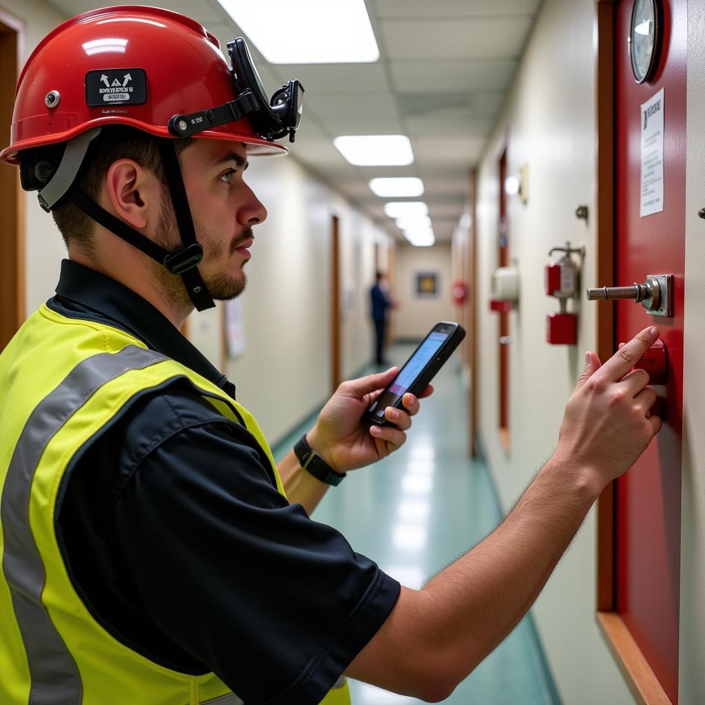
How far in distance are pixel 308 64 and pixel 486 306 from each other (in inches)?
114

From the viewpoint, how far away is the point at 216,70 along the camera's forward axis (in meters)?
1.07

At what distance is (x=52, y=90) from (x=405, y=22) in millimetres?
2294

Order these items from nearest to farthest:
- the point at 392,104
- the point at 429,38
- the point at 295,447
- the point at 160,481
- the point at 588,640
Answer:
the point at 160,481 → the point at 295,447 → the point at 588,640 → the point at 429,38 → the point at 392,104

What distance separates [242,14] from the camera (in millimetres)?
2934

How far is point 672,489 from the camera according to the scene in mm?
1239

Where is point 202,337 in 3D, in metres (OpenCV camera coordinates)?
(-0.88, -0.09, 4.18)

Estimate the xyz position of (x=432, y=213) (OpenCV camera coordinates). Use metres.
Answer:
(1.22, -2.12, 10.88)

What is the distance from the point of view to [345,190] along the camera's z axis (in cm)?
883

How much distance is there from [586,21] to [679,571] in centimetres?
142

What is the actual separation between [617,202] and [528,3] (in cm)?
148

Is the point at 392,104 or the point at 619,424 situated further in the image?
the point at 392,104

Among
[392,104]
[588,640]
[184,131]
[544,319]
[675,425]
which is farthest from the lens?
[392,104]

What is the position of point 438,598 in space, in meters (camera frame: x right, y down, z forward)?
(0.10, 0.28, 0.82)

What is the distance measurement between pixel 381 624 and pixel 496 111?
14.1ft

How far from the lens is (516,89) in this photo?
364 cm

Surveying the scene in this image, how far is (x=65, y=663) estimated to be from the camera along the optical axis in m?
0.80

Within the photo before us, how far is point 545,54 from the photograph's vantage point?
8.76 ft

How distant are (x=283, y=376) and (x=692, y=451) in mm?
5139

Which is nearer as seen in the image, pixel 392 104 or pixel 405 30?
pixel 405 30

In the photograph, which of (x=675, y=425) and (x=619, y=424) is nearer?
(x=619, y=424)

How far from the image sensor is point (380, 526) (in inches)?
160

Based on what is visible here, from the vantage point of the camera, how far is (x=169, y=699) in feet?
2.76
